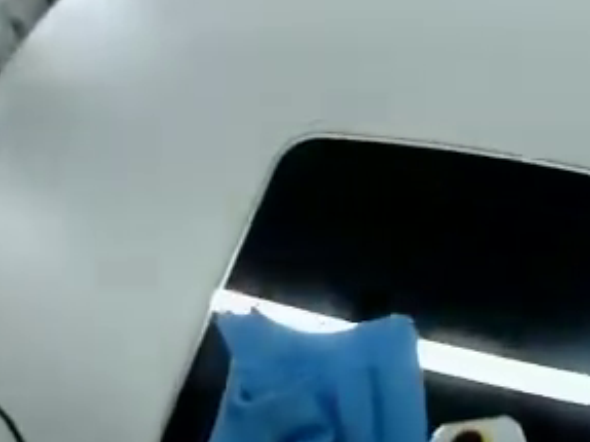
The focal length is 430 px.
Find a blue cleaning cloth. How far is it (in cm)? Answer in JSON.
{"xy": [311, 399], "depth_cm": 11.3}
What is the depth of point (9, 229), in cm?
28.7
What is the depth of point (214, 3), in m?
0.30
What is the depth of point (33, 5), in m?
3.38
